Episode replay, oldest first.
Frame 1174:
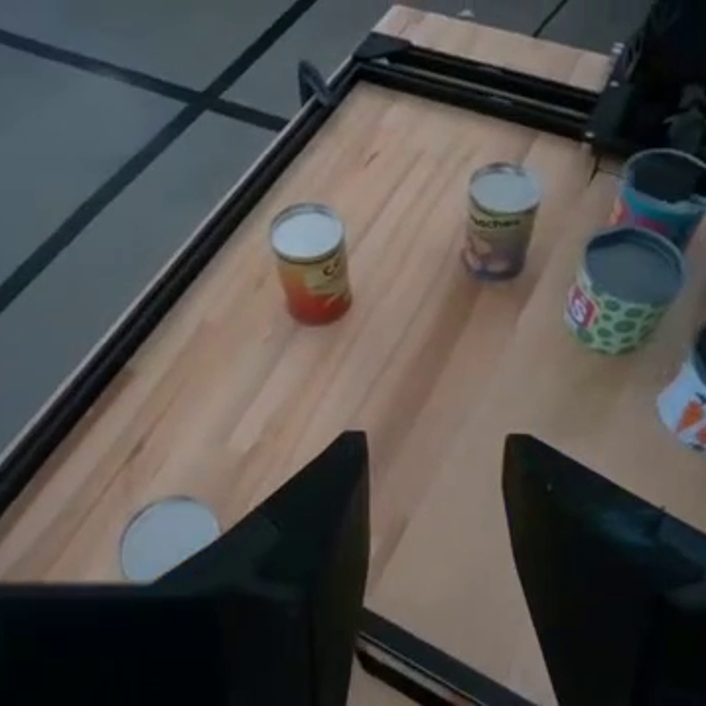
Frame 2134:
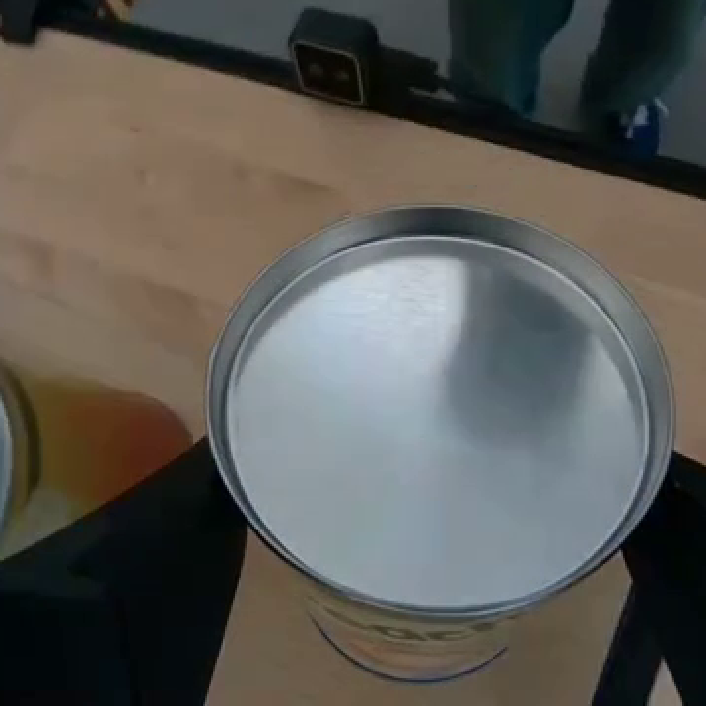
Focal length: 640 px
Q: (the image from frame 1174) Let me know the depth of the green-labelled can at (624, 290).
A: The green-labelled can at (624, 290) sits about 394mm away.
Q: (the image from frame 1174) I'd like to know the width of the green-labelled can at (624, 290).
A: About 59mm across.
